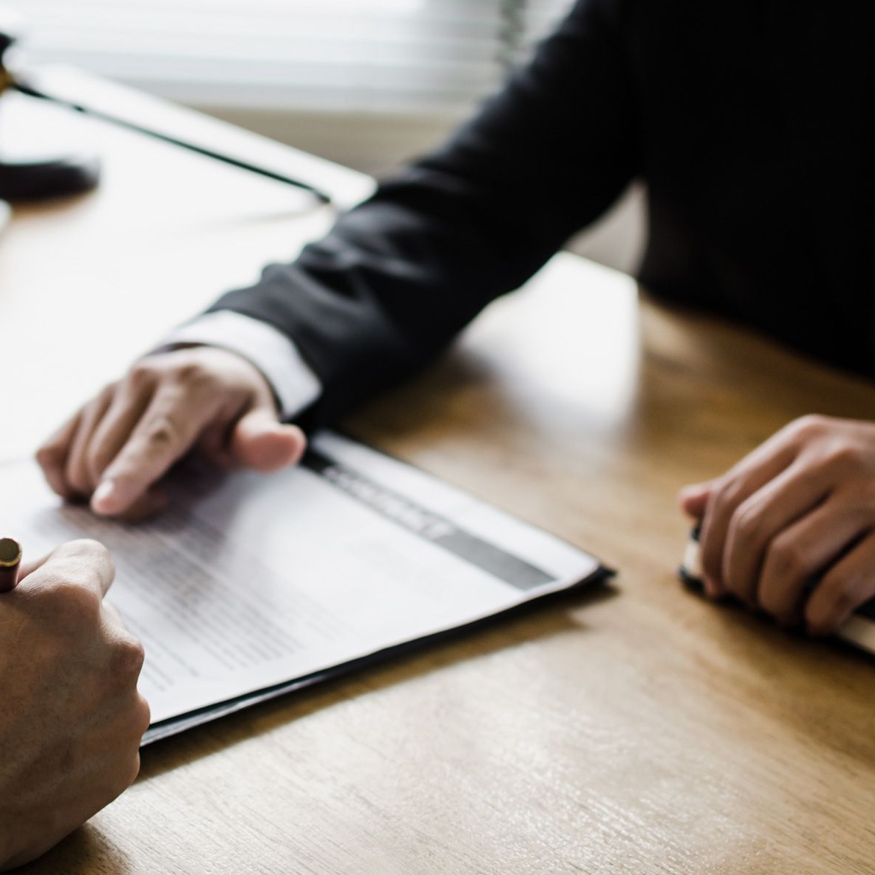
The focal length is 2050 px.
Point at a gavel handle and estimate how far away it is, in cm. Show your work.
Pixel: (172, 139)
Endpoints: (14, 83), (333, 201)
Span in pixels = √((333 - 14)² + (201 - 83)²) = 340 px
Actual span ≈ 19.6 cm
Depth = focal length × actual span / span in pixels = 2050 × 19.6 / 340 = 118.2 cm
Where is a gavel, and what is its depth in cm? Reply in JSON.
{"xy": [18, 172], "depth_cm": 114.2}
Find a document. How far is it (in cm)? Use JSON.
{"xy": [180, 568], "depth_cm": 75.2}
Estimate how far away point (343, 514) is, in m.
0.80
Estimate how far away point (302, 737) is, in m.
0.68
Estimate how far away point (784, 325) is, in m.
1.01
